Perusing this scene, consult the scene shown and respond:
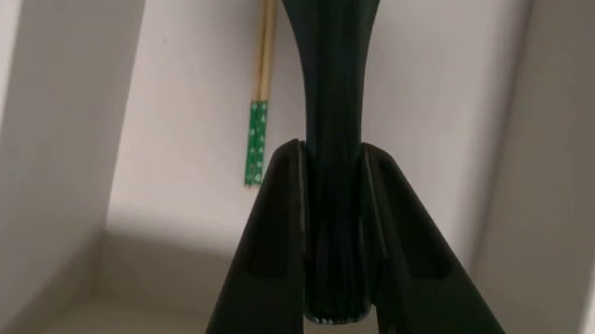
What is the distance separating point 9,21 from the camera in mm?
218

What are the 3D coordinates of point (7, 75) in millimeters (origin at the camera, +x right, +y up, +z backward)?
(-160, 51, -222)

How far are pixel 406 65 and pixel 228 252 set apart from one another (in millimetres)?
237

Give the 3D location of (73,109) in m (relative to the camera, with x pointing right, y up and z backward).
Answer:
(-0.161, 0.041, -0.288)

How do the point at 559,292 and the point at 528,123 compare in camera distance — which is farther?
the point at 528,123

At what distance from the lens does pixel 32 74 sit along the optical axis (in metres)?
0.240

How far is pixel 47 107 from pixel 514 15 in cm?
37.9

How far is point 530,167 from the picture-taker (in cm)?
29.7

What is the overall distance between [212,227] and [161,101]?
12.5cm

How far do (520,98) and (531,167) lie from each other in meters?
0.068

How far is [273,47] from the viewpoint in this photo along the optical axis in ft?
1.192

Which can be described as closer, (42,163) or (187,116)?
(42,163)

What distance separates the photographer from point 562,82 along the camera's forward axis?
10.77 inches

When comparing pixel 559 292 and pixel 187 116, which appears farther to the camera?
pixel 187 116

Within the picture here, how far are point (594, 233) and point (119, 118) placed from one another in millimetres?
359

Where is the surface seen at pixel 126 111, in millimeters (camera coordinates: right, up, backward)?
(-155, 51, -364)

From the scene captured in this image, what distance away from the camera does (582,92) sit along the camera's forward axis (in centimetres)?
24.9

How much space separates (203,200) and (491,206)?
25.8 cm

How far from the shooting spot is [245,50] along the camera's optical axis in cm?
36.4

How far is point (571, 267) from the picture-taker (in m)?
0.228

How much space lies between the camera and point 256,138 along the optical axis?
36.5cm
